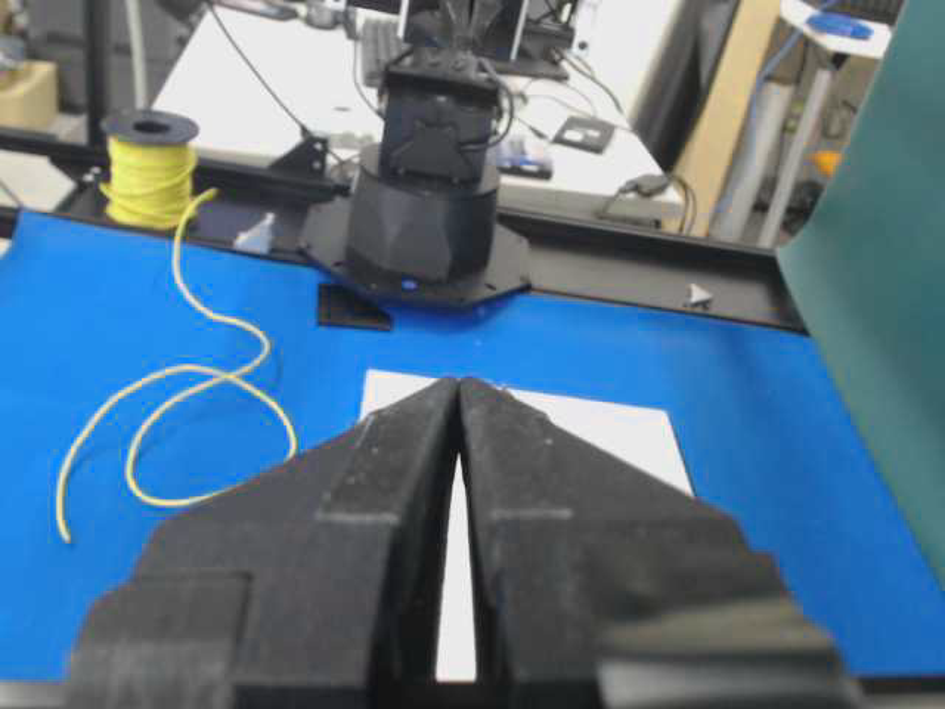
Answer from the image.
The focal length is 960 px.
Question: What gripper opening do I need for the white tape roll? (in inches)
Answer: No white tape roll in this image.

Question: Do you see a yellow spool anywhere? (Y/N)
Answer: Y.

